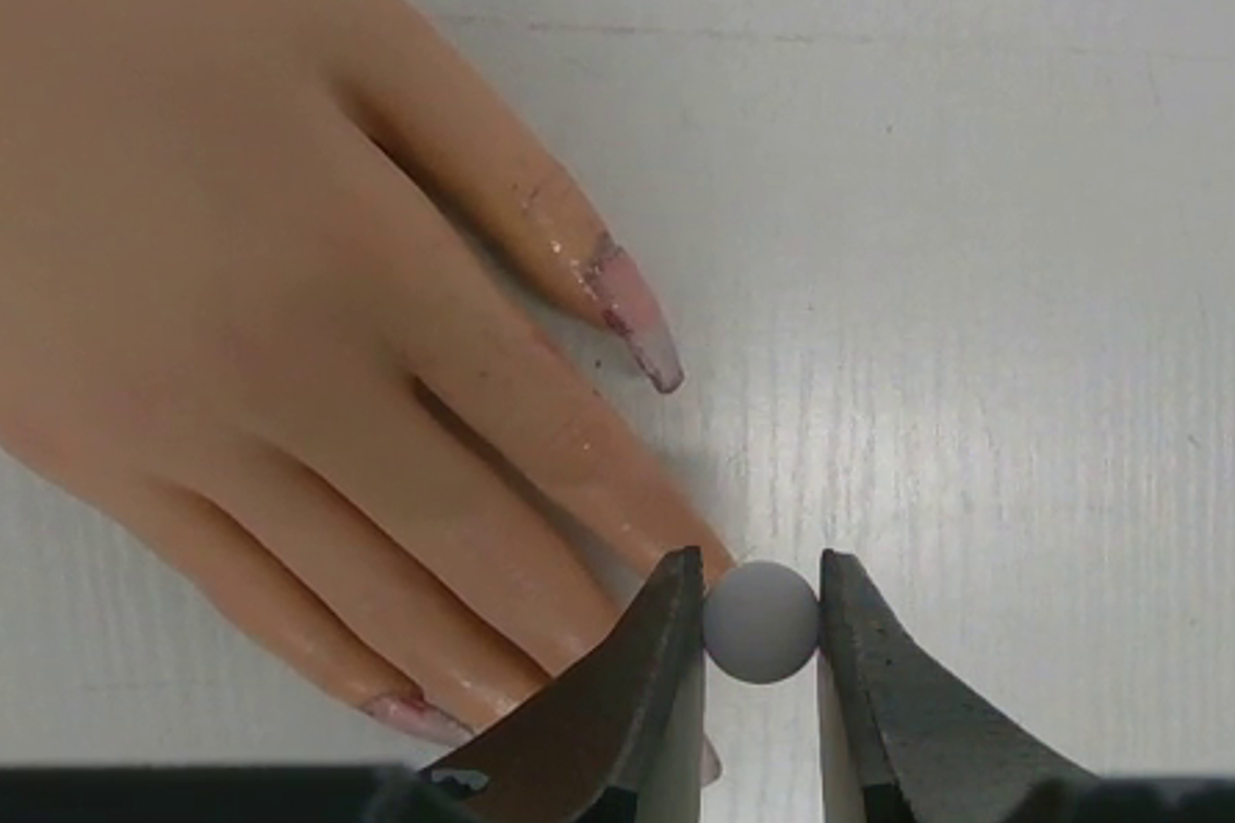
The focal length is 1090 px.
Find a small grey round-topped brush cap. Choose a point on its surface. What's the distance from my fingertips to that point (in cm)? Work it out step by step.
Where the fingertips would meet: pixel (763, 577), depth ≈ 14.9 cm
Small grey round-topped brush cap: pixel (762, 624), depth ≈ 12.9 cm
Forward = object depth - fingertip depth = 12.9 - 14.9 = -2.0 cm
Right of the fingertips ≈ 0.0 cm
Down from the fingertips ≈ 0.3 cm
Distance = sqrt(forward^2 + right^2 + down^2) = sqrt((-2.0)^2 + 0.0^2 + 0.3^2) = 2.0 cm
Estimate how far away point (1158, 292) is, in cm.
21.0
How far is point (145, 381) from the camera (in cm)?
14.9
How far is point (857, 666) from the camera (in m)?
0.102
